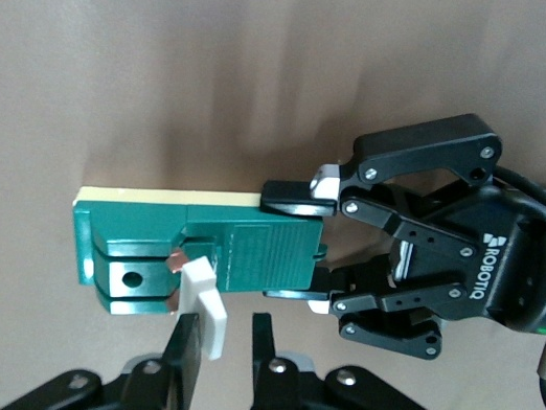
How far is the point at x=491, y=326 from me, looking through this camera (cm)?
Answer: 30.5
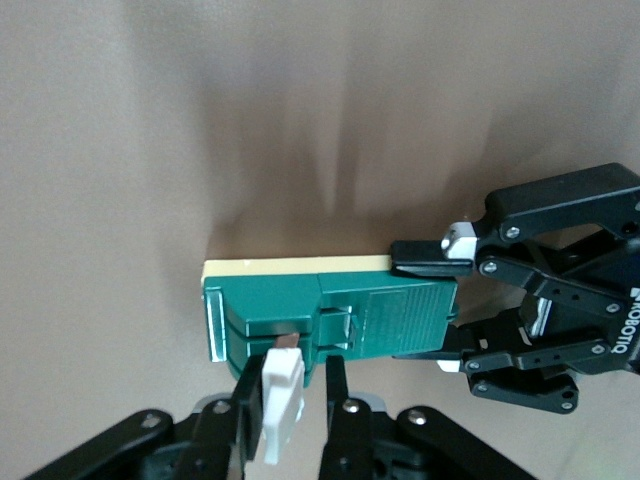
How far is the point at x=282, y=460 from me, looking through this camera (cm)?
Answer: 26.7
